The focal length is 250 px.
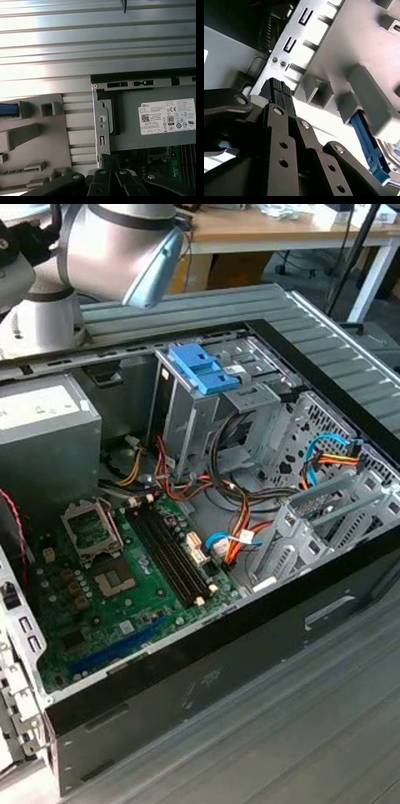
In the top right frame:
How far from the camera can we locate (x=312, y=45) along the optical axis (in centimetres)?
36.6

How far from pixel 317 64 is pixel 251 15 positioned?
13.4cm

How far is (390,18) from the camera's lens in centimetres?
33.8

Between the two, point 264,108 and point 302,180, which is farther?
point 264,108

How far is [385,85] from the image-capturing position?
40.3cm

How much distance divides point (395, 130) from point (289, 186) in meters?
0.217

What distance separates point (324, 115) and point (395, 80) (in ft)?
0.397

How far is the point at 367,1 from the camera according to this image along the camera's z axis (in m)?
0.338

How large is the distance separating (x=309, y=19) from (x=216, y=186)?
0.445 ft

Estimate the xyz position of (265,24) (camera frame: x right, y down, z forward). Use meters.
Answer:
(-0.040, -0.081, 0.273)

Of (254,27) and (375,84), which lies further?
(375,84)

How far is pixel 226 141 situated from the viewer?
0.106 m

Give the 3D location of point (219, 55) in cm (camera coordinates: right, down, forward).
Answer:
(-6.7, -3.4, 19.5)

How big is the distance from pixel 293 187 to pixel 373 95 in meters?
0.259

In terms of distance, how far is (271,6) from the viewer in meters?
0.307

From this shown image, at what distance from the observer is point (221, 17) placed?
217 millimetres

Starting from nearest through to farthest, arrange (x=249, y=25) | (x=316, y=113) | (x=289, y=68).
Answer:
(x=249, y=25) → (x=289, y=68) → (x=316, y=113)

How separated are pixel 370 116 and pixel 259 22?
164 millimetres

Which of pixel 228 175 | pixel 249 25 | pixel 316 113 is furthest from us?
pixel 316 113

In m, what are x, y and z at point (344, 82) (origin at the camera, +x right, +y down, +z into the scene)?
(0.064, -0.023, 0.394)

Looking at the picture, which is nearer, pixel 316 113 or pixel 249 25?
pixel 249 25

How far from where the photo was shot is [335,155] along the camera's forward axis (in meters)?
0.118

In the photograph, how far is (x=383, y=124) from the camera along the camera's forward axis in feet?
0.869
